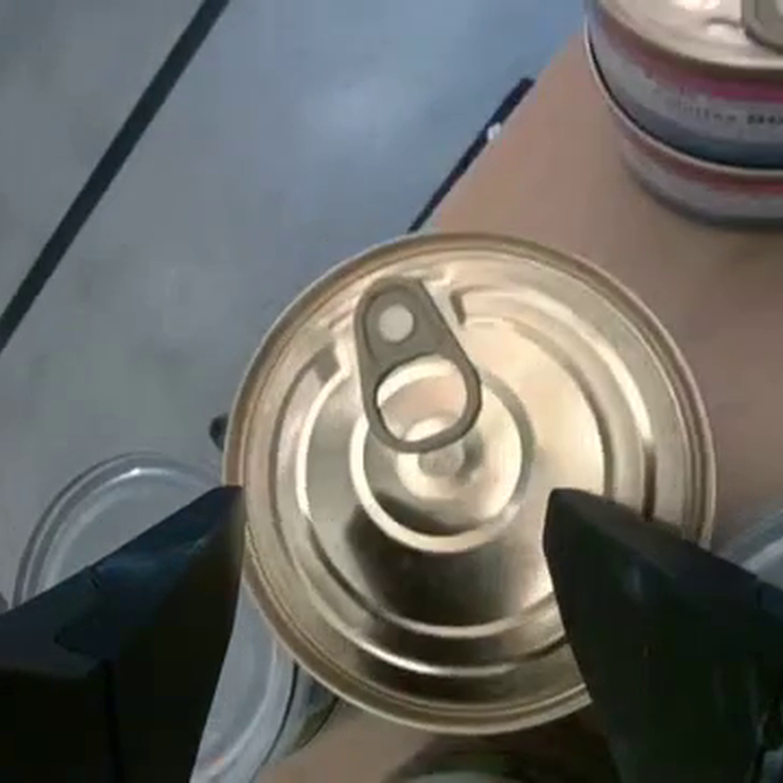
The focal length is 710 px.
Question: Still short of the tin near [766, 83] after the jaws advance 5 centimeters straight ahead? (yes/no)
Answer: no

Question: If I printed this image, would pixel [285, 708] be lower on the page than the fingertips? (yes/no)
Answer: yes

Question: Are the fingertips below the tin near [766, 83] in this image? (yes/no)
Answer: yes

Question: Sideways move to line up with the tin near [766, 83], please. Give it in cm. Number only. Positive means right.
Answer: 6.0

